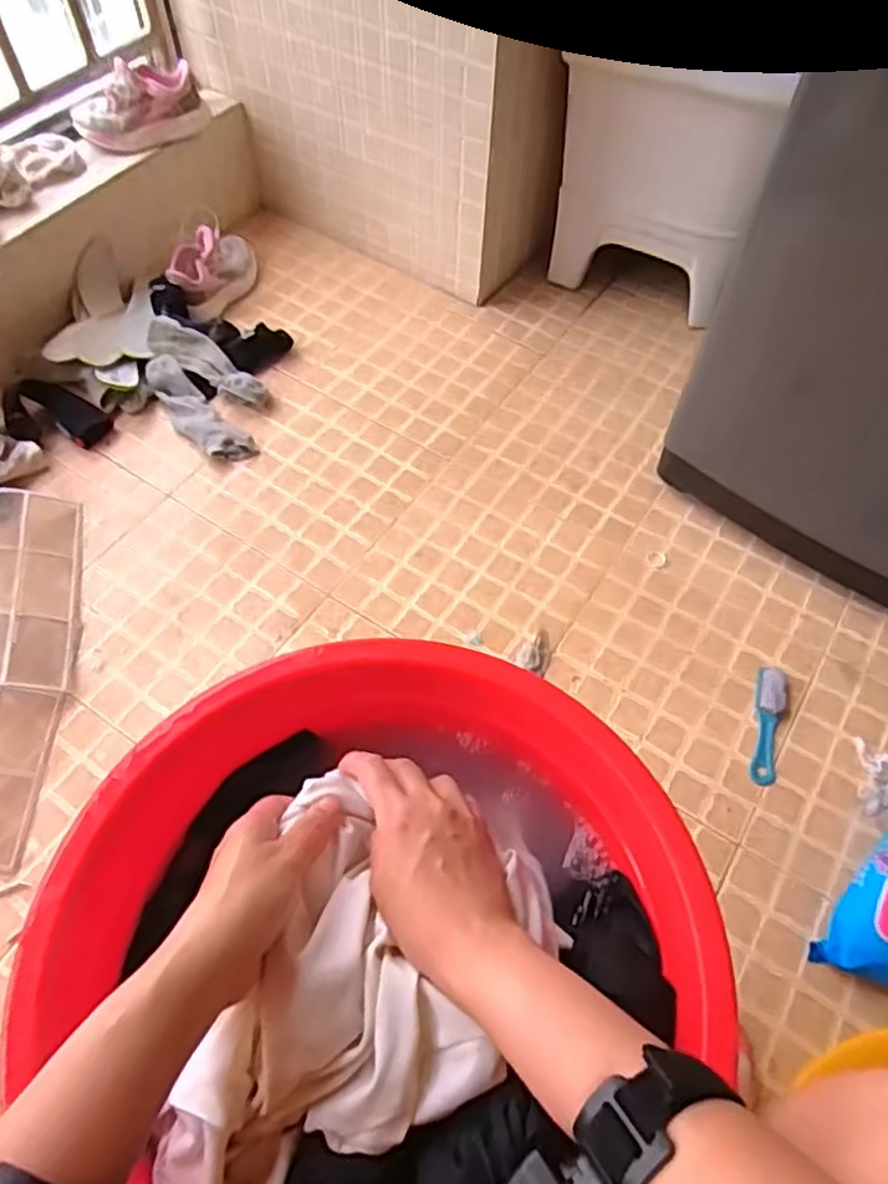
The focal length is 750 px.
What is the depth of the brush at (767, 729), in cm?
93.8
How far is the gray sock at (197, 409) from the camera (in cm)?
117.9
